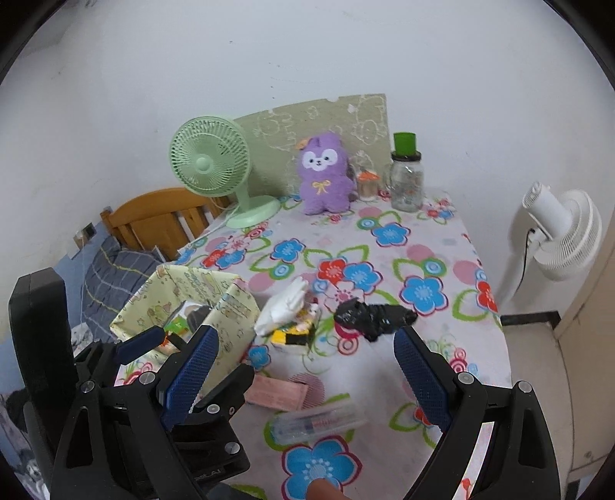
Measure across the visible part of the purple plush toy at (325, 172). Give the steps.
True span: about 12.2 cm
Opposite edges: (298, 175), (346, 171)
Span in the image = sqrt((346 - 298)^2 + (175 - 171)^2) = 48 px
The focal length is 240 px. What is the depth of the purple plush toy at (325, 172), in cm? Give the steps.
Distance from the camera = focal length * true span / span in the image = 240 * 12.2 / 48 = 61.0 cm
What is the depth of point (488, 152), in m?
0.47
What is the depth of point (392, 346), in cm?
28.4
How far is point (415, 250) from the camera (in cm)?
41.9
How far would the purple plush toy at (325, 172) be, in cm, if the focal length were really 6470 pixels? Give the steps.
Distance from the camera = focal length * true span / span in the image = 6470 * 12.2 / 48 = 1644.5 cm
